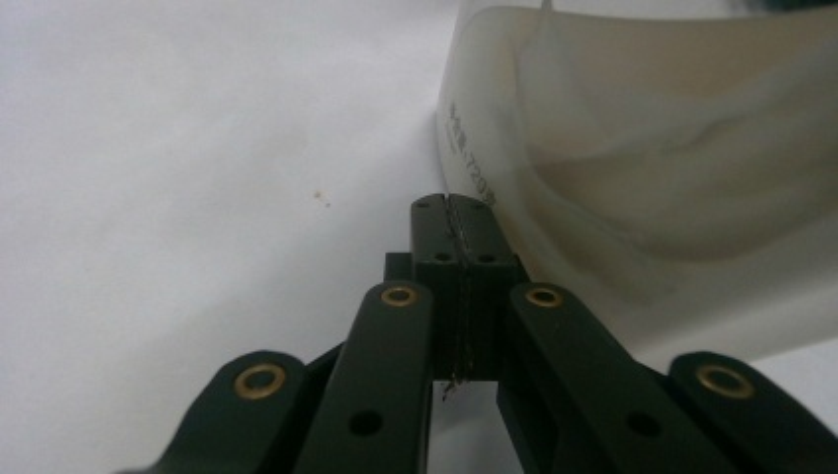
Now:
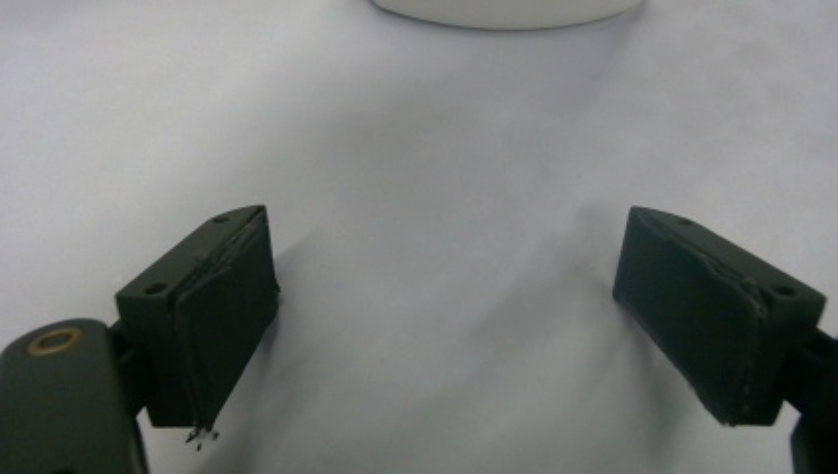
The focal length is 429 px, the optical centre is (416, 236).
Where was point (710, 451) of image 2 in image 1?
out of view
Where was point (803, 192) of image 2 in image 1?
out of view
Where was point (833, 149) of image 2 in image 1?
out of view
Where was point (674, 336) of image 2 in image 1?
on the gripper
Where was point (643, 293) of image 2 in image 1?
on the gripper
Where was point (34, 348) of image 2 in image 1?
on the gripper
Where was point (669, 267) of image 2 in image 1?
on the gripper
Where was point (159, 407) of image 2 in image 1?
on the gripper
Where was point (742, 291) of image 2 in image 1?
on the gripper
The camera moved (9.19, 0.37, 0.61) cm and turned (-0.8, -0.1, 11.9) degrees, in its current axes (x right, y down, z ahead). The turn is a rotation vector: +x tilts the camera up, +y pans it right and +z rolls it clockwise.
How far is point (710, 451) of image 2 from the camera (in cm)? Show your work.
Same point in image 1: out of view, so can't triangulate
Estimated depth ≈ 8.5 cm
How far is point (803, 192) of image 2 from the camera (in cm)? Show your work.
Same point in image 1: out of view, so can't triangulate
Estimated depth ≈ 11.5 cm
